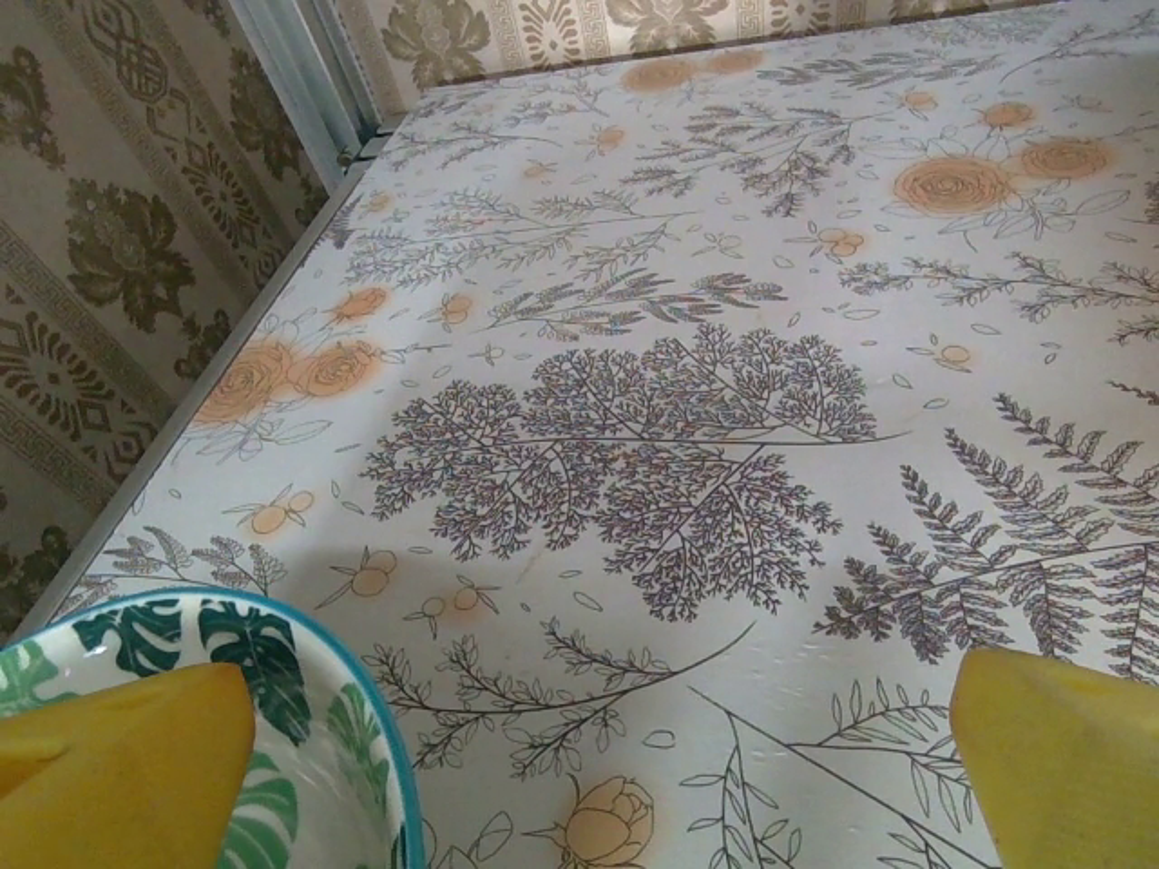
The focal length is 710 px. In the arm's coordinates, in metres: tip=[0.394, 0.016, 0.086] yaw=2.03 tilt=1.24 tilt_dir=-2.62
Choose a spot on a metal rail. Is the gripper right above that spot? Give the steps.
Metal rail: pixel (299, 73)
Spot straight below the gripper: (661, 838)
Offset right in the picture: about -0.181 m
Offset up in the picture: about 0.408 m
Picture right, in the arm's axes = (cos(yaw), sin(yaw)) = (cos(2.03), sin(2.03)) = (-0.443, 0.896)
Picture up, in the arm's axes = (-sin(yaw), cos(yaw)) = (-0.896, -0.443)
Move = offset right * picture right + offset up * picture up = -0.181 * (-0.443, 0.896) + 0.408 * (-0.896, -0.443) = (-0.285, -0.343) m
Goal = tip + move = (0.394, 0.016) + (-0.285, -0.343) = (0.109, -0.327) m
Length of the move = sqrt((-0.285)^2 + (-0.343)^2) = 0.446 m
Lined up (within 0.02 m)? 0.446 >= 0.02, so no
